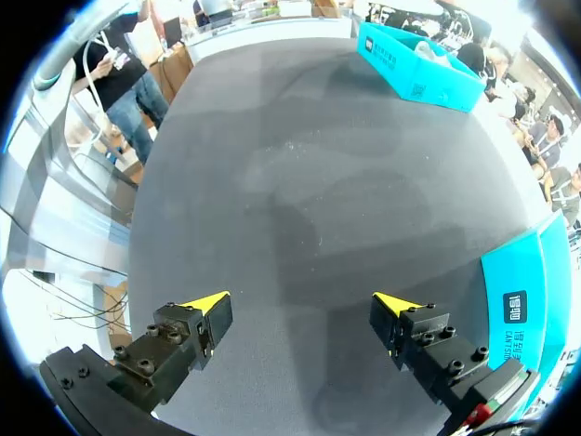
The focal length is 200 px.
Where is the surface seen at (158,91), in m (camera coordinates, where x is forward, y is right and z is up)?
(0.855, -0.875, 0.830)

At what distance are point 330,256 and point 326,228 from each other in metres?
0.039

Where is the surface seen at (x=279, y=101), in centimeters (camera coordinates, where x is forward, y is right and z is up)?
(38.4, -2.8, 26.1)

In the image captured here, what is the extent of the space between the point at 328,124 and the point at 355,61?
0.381m

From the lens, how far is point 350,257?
0.813 feet

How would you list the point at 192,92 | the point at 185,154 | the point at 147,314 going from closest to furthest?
the point at 147,314
the point at 185,154
the point at 192,92

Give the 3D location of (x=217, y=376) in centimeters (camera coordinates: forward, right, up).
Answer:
(19.7, -10.9, -22.6)

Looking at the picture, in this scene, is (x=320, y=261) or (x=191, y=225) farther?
(x=191, y=225)

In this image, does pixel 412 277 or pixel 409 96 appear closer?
pixel 412 277

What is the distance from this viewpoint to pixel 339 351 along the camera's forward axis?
0.665 feet

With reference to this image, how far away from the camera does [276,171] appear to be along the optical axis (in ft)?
1.014

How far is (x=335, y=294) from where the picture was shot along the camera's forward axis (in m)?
0.232

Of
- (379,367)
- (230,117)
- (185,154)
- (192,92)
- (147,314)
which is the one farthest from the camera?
(192,92)

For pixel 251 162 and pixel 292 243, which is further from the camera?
pixel 251 162

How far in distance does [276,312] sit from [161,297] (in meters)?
0.193

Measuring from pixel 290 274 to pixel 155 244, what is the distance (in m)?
0.240

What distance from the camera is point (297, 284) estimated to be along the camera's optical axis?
24.1 cm

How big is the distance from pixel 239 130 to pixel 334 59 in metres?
0.441

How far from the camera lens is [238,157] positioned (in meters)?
0.328

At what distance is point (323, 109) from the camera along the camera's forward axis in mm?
363

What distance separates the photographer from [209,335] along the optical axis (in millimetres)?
71

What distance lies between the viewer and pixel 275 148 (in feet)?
1.076

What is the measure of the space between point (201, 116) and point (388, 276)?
50.8 centimetres
